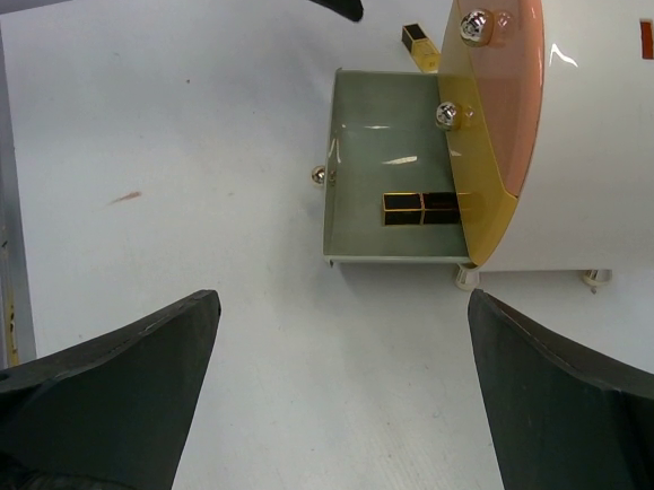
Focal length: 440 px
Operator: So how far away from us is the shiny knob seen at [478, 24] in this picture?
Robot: Approximately 27.4 cm.
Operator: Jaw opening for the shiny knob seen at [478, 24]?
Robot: Approximately 2.0 cm.
